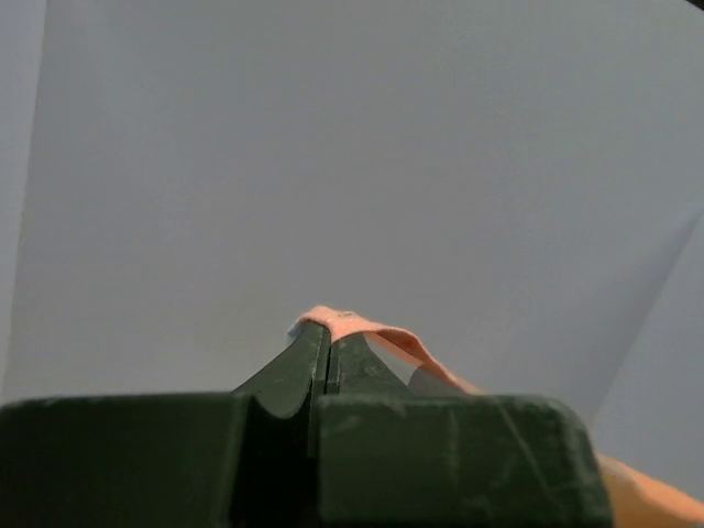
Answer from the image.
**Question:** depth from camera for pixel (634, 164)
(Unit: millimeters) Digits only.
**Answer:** 737

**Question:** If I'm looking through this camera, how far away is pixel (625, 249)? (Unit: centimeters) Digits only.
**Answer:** 80.4

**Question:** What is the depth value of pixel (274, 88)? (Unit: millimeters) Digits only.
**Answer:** 580

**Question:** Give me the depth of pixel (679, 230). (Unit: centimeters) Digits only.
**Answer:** 81.7

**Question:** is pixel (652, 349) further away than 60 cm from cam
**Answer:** yes

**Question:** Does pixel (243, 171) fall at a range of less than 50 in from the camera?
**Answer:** yes

